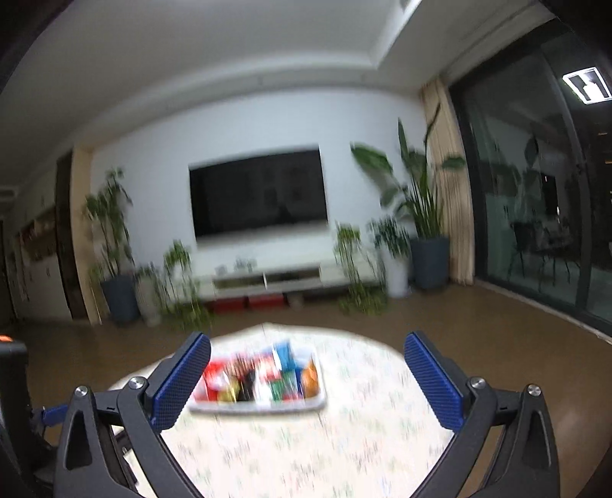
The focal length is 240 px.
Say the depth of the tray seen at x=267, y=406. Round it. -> Approx. 0.4 metres
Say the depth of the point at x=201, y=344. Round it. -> Approx. 0.1 metres
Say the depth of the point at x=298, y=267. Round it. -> Approx. 2.1 metres
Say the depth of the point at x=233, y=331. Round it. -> Approx. 1.8 metres
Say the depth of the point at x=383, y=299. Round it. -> Approx. 2.1 metres
